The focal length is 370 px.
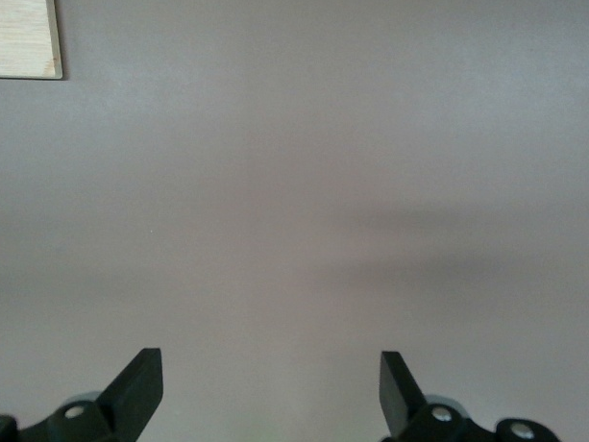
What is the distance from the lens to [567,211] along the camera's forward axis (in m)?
0.55

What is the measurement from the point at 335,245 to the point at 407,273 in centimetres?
12.1

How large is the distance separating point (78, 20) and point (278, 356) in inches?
21.30

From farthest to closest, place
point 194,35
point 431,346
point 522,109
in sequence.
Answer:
point 431,346
point 522,109
point 194,35

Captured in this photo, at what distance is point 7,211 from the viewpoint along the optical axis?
1.709 ft

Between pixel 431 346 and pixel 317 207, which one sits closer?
pixel 317 207

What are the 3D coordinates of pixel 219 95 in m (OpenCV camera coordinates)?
(-0.100, -0.167, 0.496)

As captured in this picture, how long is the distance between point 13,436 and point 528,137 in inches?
24.17

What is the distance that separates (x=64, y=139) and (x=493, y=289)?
662mm

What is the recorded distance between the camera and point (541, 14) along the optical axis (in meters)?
0.49

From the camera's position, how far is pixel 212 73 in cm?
48.9

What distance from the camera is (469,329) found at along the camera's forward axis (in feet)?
1.93

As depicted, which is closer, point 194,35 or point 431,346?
point 194,35

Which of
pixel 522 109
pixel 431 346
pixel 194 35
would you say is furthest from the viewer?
pixel 431 346

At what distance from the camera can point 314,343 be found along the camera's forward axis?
585 mm

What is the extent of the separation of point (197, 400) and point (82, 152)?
41.8 centimetres

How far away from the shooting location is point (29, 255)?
0.54 m

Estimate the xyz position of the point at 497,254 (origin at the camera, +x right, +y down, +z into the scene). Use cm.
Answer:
(31.0, 5.1, 56.1)

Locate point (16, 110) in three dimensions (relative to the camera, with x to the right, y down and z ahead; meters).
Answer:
(-0.366, -0.146, 0.491)

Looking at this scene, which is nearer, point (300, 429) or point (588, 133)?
point (588, 133)

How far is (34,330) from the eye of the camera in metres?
0.56

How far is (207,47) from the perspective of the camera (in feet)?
1.58

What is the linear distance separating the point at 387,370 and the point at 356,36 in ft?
1.51
